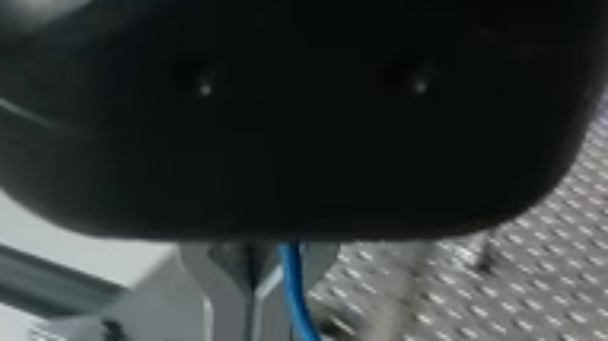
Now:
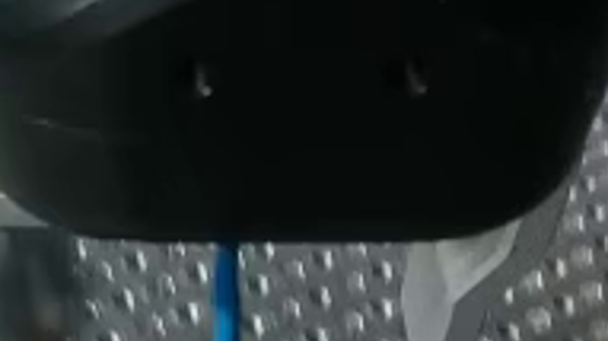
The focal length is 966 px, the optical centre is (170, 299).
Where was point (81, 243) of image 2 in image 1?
[340, 290]
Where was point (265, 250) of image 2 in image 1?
[477, 312]
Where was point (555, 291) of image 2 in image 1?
out of view
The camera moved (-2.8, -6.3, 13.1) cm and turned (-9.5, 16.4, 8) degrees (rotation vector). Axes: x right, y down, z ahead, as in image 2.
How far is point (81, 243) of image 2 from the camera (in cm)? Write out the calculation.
Match in image 1: (340, 290)
Lens distortion: small
With the camera's turn undone = (340, 290) rotated by (9.5, -16.4, -8) degrees = (48, 124)
Shift in y = 124 − 243 = -119 px
Pixels from centre = 124 − 299 = -175 px
Depth = (focal length × move down − pixels from centre × move ahead) / shift = (966 × (-6.3) − (-175) × 13.1) / (-119) = (-6085.8 − (-2292.5)) / (-119) = -3793.3 / (-119) = 31.9 cm
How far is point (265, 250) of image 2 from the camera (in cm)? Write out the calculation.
Match in image 1: (477, 312)
Lens distortion: small
With the camera's turn undone = (477, 312) rotated by (9.5, -16.4, -8) degrees = (181, 131)
Shift in y = 131 − 250 = -119 px
Pixels from centre = 131 − 299 = -168 px
Depth = (focal length × move down − pixels from centre × move ahead) / shift = (966 × (-6.3) − (-168) × 13.1) / (-119) = (-6085.8 − (-2200.8)) / (-119) = -3885 / (-119) = 32.6 cm
